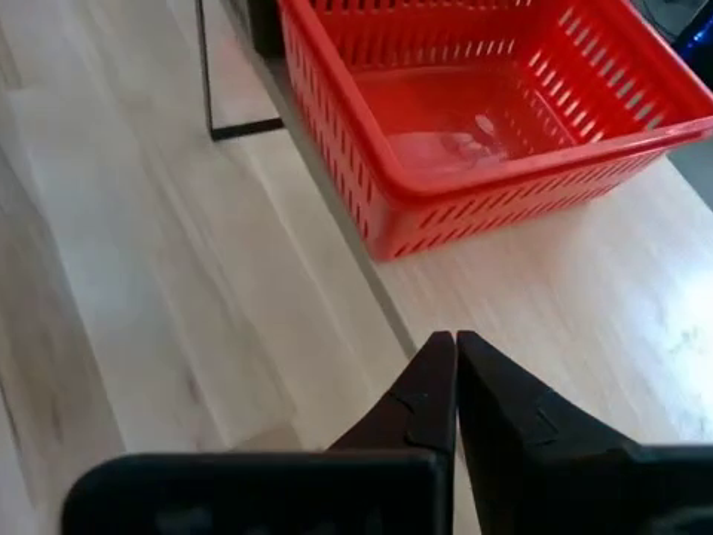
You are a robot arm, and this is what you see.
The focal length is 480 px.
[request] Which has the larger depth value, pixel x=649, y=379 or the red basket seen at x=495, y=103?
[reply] My answer is the red basket seen at x=495, y=103.
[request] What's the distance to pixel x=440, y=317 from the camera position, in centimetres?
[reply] Roughly 18 cm from the viewpoint.
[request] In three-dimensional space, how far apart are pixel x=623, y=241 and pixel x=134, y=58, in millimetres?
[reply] That's roughly 389 mm.
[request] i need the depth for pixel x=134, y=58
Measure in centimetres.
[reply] The camera is 41 cm from pixel x=134, y=58.
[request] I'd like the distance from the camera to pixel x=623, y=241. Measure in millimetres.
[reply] About 213 mm from the camera.
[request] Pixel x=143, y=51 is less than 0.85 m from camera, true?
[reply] Yes.
